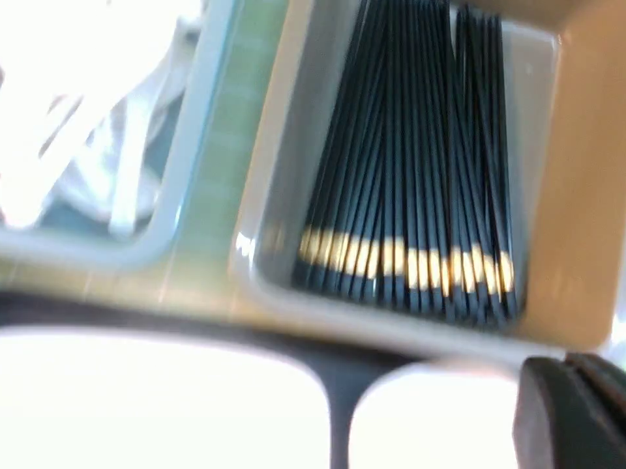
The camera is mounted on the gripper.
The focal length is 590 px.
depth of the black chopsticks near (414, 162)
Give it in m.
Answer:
About 0.409 m.
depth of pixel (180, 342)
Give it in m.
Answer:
About 0.391 m.
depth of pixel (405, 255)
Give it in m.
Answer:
About 0.393 m.
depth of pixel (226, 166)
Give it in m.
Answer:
About 0.420 m.
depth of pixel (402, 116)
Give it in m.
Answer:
About 0.419 m.
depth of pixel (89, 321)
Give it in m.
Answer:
About 0.392 m.
